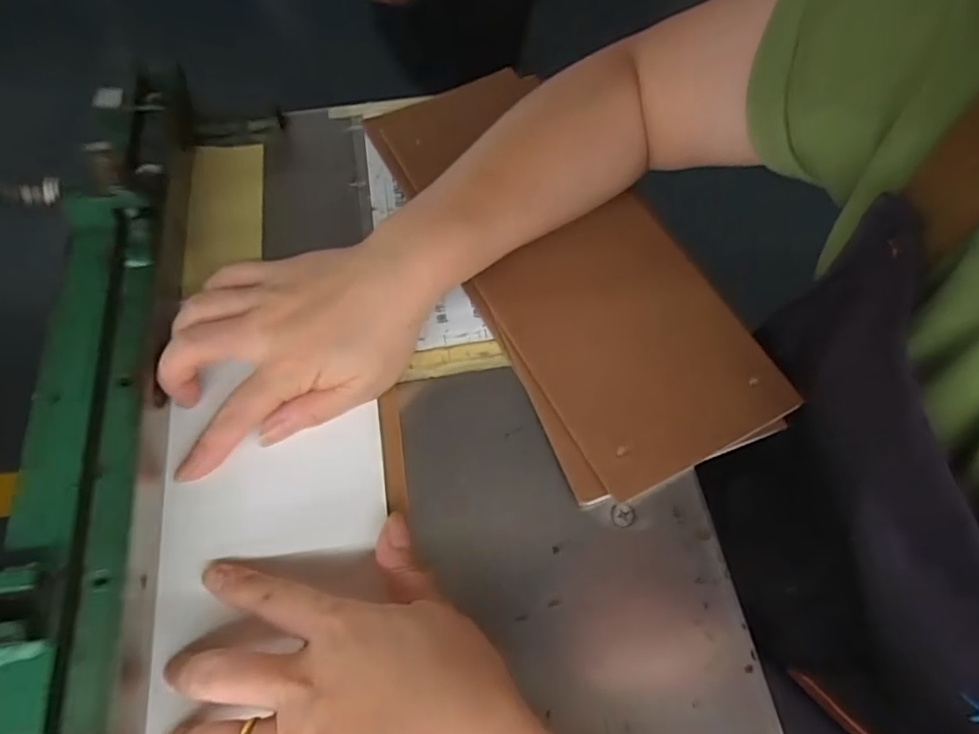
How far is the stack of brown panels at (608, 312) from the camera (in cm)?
36.0
